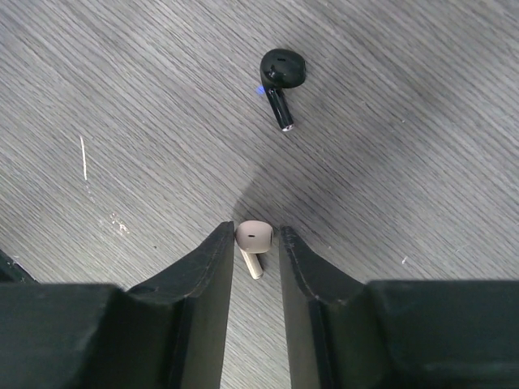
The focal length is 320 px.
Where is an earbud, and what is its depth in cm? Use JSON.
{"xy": [281, 68], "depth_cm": 12.1}
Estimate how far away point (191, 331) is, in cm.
6.1
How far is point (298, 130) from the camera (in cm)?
13.6
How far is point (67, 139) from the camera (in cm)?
16.9
